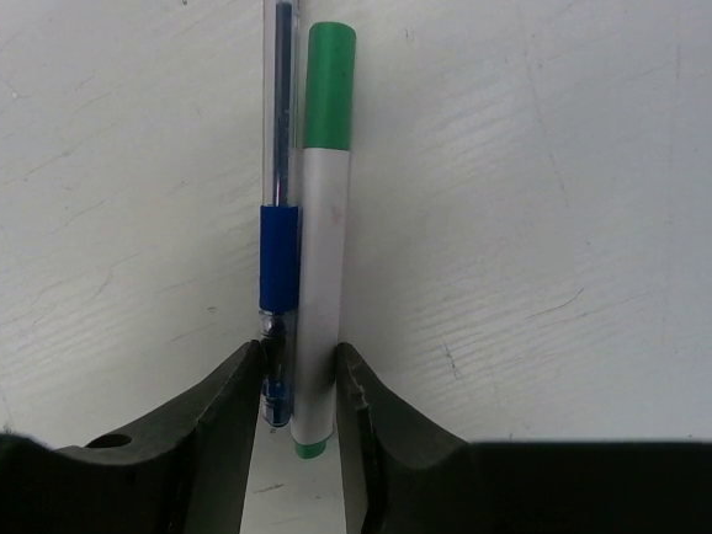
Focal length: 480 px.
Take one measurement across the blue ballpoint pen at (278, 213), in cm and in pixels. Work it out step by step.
Actual span: about 1.0 cm
Edge pixels: (261, 213), (298, 213)
Span in the image = 298 - 261 = 37 px
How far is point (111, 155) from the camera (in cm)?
14.2
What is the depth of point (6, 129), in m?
0.14
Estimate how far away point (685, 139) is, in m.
0.12
